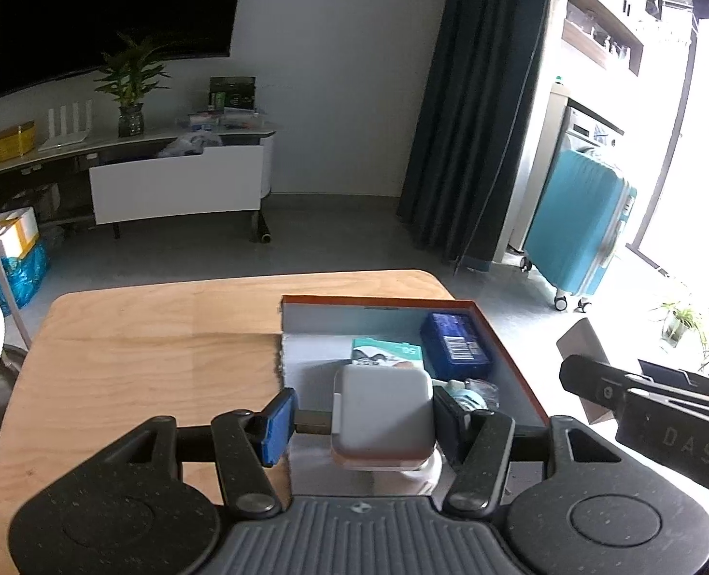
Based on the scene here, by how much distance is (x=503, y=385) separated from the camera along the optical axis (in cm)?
32.6

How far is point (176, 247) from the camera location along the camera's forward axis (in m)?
1.210

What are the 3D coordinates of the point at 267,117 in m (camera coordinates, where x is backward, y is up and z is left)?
(-1.361, 0.715, 0.365)

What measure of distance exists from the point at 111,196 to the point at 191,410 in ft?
3.207

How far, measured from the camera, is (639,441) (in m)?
0.077

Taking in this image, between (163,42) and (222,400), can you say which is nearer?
(222,400)

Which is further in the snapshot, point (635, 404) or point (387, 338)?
point (387, 338)

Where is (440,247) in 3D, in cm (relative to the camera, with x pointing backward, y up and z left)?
(-144.0, 16.7, -34.8)

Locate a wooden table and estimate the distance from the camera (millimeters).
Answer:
[147, 349], 326 millimeters

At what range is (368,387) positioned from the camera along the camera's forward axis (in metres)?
0.128

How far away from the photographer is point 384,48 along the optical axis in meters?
1.296

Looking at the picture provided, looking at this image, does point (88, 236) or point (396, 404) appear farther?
point (88, 236)

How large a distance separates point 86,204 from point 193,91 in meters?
0.605

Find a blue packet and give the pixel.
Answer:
(454, 343)

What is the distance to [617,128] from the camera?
4.497 feet

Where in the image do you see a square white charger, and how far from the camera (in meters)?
[384,415], 0.120 meters

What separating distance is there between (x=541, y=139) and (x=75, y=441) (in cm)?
177.0

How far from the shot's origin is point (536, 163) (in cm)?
143.3

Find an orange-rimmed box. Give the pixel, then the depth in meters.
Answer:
(501, 353), 0.340 meters

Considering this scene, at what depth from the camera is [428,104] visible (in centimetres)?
138.8

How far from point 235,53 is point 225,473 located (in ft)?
4.989
